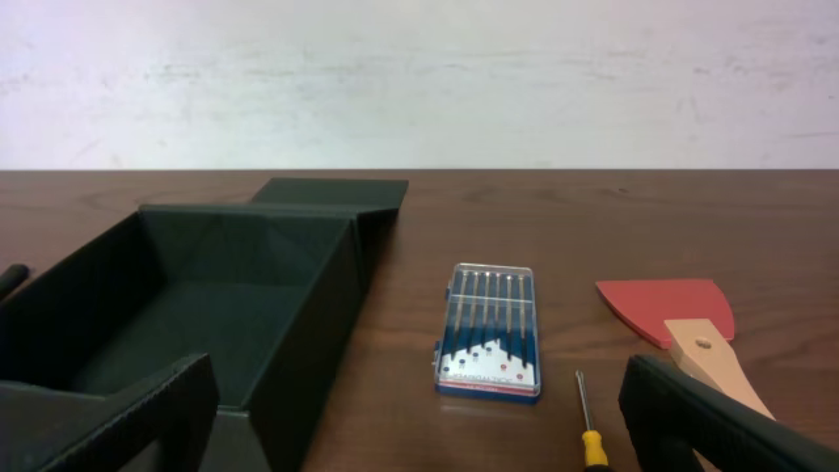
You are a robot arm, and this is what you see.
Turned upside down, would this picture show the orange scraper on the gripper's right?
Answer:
no
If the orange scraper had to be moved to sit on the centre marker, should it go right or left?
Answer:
left
